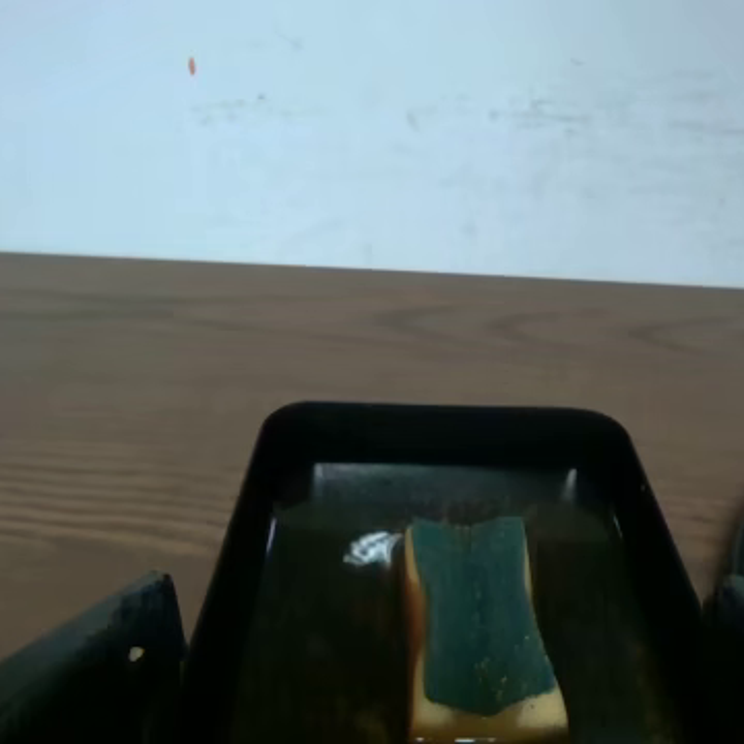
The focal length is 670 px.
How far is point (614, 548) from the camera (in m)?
0.33
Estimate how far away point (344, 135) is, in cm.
54.9
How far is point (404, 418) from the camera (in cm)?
36.0
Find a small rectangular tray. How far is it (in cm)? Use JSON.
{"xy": [298, 674], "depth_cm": 26.3}
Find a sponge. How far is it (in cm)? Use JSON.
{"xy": [486, 695], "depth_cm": 23.1}
